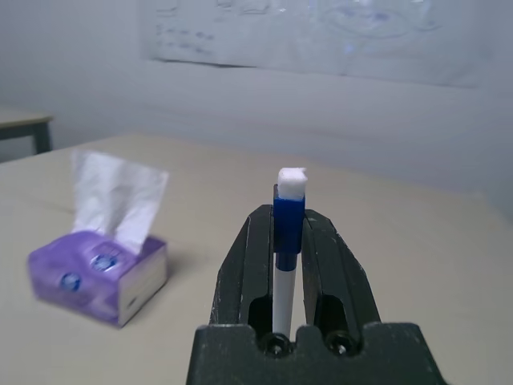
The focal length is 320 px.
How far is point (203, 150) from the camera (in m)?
1.095
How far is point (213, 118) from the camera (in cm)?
153.4
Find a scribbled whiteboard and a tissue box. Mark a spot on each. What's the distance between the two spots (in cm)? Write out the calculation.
Scribbled whiteboard: at (405, 40), depth ≈ 121.7 cm
Tissue box: at (84, 273), depth ≈ 33.7 cm
Difference in the image plane ≈ 102.3 cm
Depth difference = 121.7 - 33.7 = 88.0 cm
Straight-line distance = √(difference in the image plane² + depth difference²) = √(102.3² + 88.0²) = 134.9 cm
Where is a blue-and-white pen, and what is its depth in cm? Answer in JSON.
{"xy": [289, 198], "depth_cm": 11.8}
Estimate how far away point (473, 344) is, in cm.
37.3
